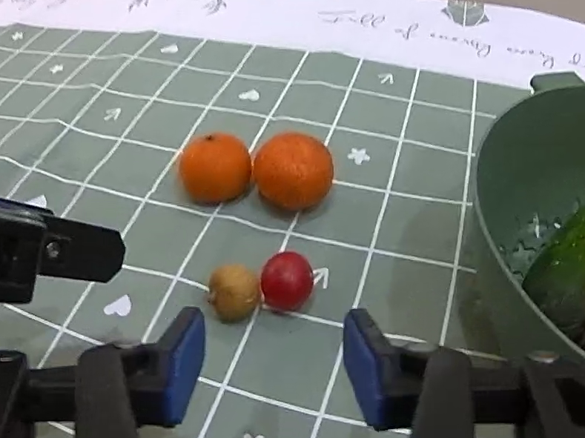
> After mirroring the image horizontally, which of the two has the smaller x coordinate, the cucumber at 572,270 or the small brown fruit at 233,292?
the cucumber
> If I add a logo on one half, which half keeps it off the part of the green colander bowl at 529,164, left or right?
left
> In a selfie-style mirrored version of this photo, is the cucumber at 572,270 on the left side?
yes
